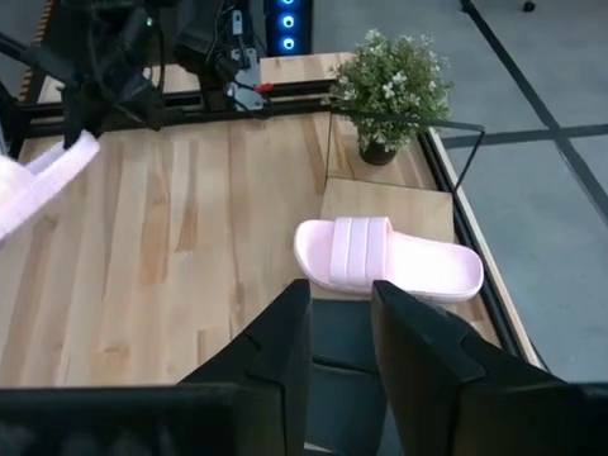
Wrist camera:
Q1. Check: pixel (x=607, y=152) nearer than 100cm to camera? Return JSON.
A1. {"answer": false}

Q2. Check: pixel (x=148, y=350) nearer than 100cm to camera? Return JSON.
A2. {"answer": true}

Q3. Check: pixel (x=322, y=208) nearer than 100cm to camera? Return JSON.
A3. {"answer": true}

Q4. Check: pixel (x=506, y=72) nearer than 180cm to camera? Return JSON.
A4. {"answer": false}

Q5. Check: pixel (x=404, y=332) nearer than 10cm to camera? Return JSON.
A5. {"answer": true}

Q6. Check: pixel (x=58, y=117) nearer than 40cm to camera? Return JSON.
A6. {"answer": false}

